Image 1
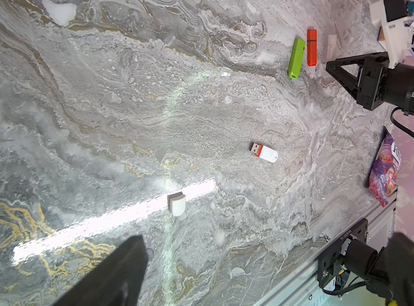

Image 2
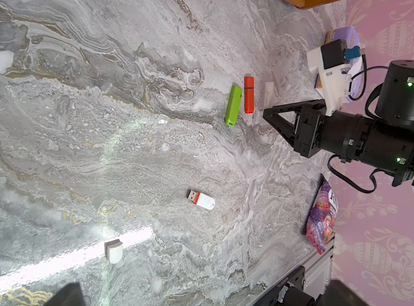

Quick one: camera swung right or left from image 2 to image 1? Left
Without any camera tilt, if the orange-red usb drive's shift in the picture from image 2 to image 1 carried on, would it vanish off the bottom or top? Top
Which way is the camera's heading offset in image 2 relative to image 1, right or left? Right
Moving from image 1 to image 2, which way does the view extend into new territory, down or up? Up
